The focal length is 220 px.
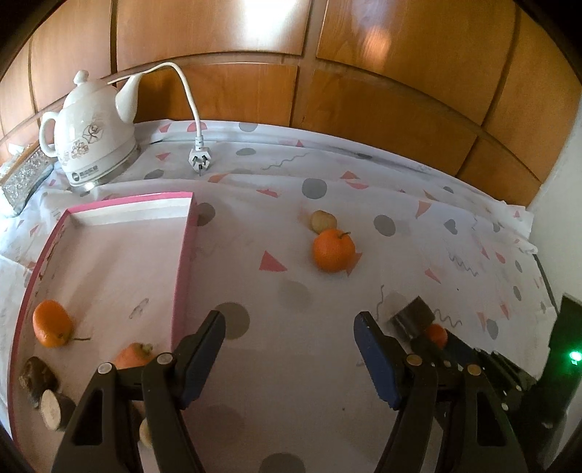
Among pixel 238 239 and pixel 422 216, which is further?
pixel 422 216

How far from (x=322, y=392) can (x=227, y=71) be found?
44.2 centimetres

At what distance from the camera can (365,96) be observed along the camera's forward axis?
0.297 m

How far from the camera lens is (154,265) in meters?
0.174

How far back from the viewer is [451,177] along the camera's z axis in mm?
374

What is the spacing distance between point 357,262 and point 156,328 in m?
0.192

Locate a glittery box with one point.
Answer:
(26, 178)

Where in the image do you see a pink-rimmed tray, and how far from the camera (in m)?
(184, 255), 0.164 m

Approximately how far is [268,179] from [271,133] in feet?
0.440

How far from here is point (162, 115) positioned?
1.045 ft

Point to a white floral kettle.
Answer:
[93, 142]

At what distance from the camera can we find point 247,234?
213 millimetres

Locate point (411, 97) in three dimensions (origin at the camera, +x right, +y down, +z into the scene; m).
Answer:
(0.218, -0.277, 0.280)

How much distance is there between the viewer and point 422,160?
1.221 ft

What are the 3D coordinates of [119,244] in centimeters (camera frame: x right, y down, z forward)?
(-17.3, -1.0, 18.1)

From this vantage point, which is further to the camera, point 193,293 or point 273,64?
point 273,64

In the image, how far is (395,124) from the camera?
1.078ft

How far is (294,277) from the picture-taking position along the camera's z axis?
19.4 centimetres

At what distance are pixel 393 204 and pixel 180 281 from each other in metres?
0.266

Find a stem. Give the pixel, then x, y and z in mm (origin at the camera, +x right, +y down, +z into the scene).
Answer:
(345, 234), at (50, -18, 195)

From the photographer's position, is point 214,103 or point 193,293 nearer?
point 193,293

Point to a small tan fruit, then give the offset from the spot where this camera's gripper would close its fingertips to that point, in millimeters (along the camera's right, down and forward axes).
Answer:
(323,220), offset (34, -68, 92)

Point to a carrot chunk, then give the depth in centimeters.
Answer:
(437, 335), 15.3 centimeters
